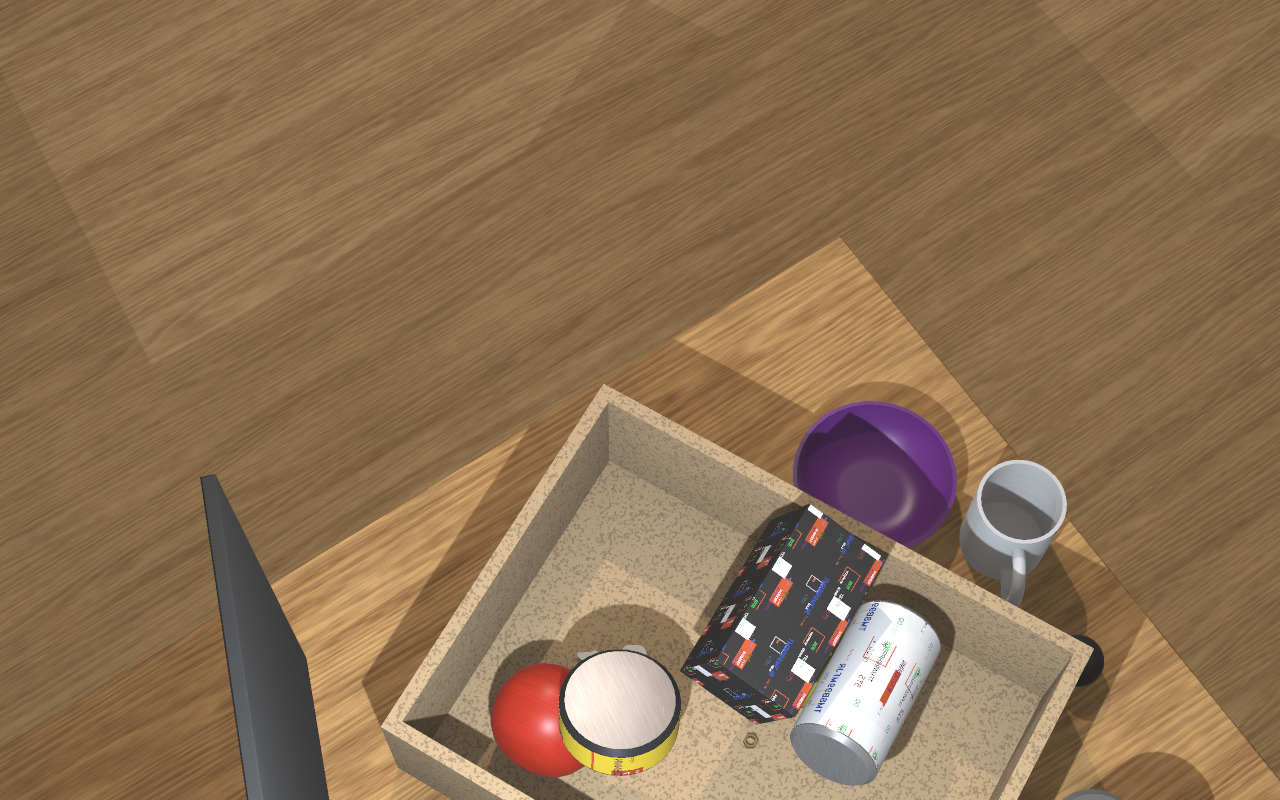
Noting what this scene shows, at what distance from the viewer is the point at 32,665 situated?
8.032 feet

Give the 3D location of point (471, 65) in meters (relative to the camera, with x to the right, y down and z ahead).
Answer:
(-0.234, -0.465, 2.799)

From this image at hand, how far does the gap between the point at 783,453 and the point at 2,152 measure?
1.548 metres

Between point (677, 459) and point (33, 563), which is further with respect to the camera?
point (33, 563)

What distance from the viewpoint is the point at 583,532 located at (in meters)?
1.566

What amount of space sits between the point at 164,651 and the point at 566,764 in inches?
12.96

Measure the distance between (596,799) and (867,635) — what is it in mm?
239

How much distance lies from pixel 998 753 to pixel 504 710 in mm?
372

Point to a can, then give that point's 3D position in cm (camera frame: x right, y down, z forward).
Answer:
(865, 693), at (15.6, 20.3, 139.2)

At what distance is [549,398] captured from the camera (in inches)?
102.28

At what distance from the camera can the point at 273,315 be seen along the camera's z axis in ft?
8.665

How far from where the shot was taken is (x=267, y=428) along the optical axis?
2577mm

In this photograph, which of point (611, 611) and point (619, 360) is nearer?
point (611, 611)

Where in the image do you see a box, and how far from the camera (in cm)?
(783, 615), 137.1 cm

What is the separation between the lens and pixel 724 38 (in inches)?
111.08

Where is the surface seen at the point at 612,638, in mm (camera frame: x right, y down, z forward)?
(-21, 181, 1532)

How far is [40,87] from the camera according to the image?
2777mm

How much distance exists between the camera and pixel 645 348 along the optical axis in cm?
262.8

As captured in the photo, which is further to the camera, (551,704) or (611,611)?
(611,611)
